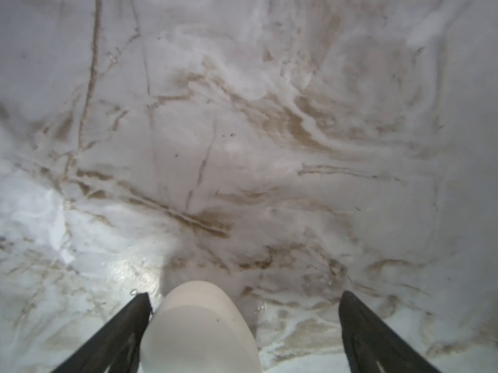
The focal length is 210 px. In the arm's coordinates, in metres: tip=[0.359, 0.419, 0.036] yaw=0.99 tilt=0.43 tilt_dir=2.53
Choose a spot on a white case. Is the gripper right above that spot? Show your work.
White case: pixel (200, 326)
Where the gripper would land: (242, 287)
Gap right in the image ≈ -0.017 m
Gap up in the image ≈ 0.000 m
Image right, in the arm's axes = (cos(yaw), sin(yaw)) = (cos(0.99), sin(0.99)) = (0.549, 0.836)
Image up, in the arm's axes = (-sin(yaw), cos(yaw)) = (-0.836, 0.549)
Move = gap right × image right + gap up × image up = -0.017 × (0.549, 0.836) + 0.000 × (-0.836, 0.549) = (-0.009, -0.014) m
Goal = tip + move = (0.359, 0.419) + (-0.009, -0.014) = (0.350, 0.405) m
Length of the move = √((-0.009)² + (-0.014)²) = 0.017 m
Lined up (within 0.02 m)? 0.017 < 0.02, so yes
